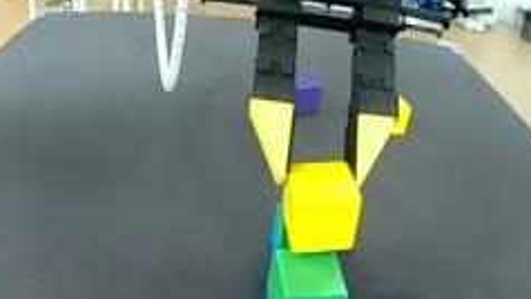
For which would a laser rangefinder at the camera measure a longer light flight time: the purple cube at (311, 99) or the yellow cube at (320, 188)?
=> the purple cube
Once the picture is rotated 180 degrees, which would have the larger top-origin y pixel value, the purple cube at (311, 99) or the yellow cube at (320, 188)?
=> the purple cube
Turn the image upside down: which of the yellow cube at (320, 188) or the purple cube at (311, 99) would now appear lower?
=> the purple cube
